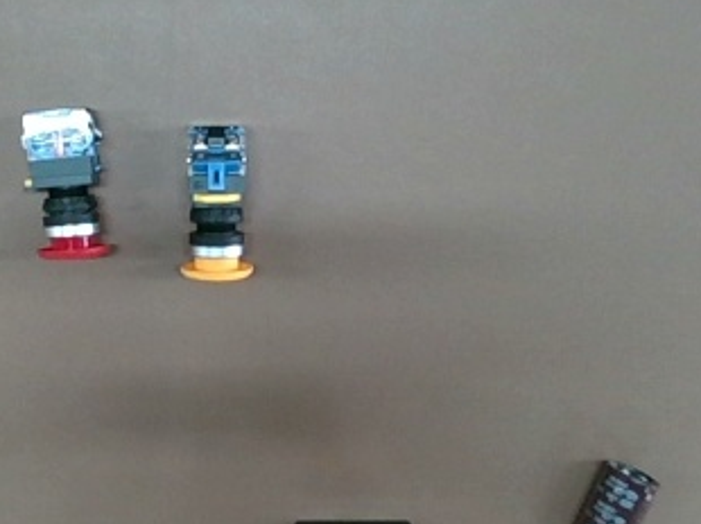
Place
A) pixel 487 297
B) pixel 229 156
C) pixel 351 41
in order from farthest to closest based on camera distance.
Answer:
pixel 487 297 → pixel 351 41 → pixel 229 156

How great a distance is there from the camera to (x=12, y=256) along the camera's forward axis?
0.467m

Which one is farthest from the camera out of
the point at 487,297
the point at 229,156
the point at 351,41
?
the point at 487,297

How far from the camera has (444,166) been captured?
0.491 m

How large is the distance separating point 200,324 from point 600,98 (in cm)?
24.7

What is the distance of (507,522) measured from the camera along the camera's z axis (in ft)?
1.755

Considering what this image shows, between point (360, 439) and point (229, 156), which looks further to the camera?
point (360, 439)

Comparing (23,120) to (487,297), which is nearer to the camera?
(23,120)

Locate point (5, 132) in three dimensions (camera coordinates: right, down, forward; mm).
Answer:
(-186, -71, 455)

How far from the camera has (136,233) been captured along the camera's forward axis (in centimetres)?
47.4

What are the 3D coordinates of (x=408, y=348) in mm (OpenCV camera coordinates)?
(31, 50, 507)

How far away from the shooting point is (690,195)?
512mm

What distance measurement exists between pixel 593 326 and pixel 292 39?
232mm

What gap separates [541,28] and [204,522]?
33.5 cm

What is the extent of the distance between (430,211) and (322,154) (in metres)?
0.067

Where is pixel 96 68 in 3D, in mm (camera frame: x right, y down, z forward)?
(-135, -103, 457)

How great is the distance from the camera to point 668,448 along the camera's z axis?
1.768ft

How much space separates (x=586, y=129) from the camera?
498 mm

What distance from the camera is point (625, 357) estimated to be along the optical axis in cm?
52.5

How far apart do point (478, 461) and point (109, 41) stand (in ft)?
1.039

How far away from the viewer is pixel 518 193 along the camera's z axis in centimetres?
49.9

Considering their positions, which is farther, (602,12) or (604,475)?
(604,475)

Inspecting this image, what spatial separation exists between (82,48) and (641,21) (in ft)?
0.960
